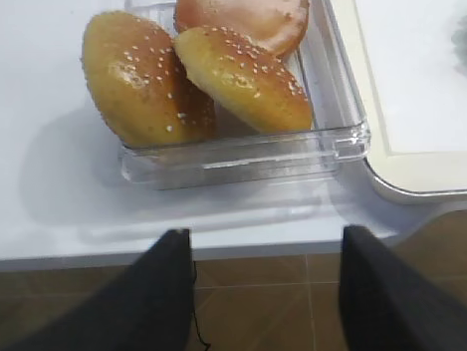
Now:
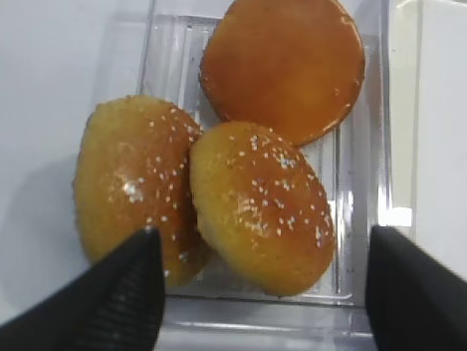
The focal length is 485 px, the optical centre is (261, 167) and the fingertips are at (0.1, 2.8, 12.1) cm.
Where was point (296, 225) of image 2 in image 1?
[269, 72]
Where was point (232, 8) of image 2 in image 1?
out of view
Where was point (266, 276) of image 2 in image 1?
[252, 106]
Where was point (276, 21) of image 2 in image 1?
out of view
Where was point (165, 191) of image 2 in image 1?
[157, 60]
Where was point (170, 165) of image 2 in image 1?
[158, 46]
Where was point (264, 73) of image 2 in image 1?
[225, 11]
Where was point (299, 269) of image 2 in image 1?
[279, 105]
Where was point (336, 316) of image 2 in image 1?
[329, 184]
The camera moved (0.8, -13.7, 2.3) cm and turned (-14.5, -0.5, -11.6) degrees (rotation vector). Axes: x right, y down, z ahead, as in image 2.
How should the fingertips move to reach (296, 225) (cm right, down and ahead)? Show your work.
Match in image 1: (269, 72)
Lens distortion: small
Corrected for the turn = (269, 72) rotated by (14.5, 0.5, 11.6) degrees = (308, -60)
Disparity in y = -60 - 225 = -285 px
Pixels from centre = -60 - 167 = -227 px
Depth = (focal length × move down - pixels from centre × move ahead) / disparity = (485 × (-13.7) - (-227) × 2.3) / (-285) = (-6644.5 - (-522.1)) / (-285) = -6122.4 / (-285) = 21.5 cm
Right of the camera = (x - centre x) × depth / focal length = (296 - 261) × 21.5 / 485 = 1.6 cm
Down from the camera = (y - centre y) × depth / focal length = (225 - 167) × 21.5 / 485 = 2.6 cm
Offset = (right, down, depth) - fingertips = (1.6, 2.6, 21.5) - (0.1, 2.8, 12.1) = (1.5, -0.2, 9.4) cm
If I closed now, would that point be between the fingertips? no
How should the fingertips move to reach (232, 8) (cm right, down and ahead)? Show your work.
Match in image 1: out of view, so can't triangulate
Depth ≈ 27.9 cm
Right of the camera = (x - centre x) × depth / focal length = (232 - 261) × 27.9 / 485 = -1.7 cm
Down from the camera = (y - centre y) × depth / focal length = (8 - 167) × 27.9 / 485 = -9.1 cm
Offset = (right, down, depth) - fingertips = (-1.7, -9.1, 27.9) - (0.1, 2.8, 12.1) = (-1.8, -11.9, 15.8) cm
If I closed now, would that point be between the fingertips? no
